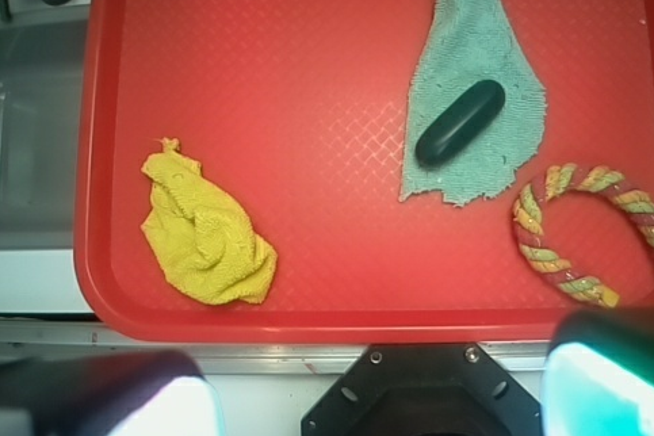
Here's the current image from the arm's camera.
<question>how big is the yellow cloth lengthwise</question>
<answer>0.102 m.</answer>
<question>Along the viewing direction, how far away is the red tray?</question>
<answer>0.303 m.</answer>
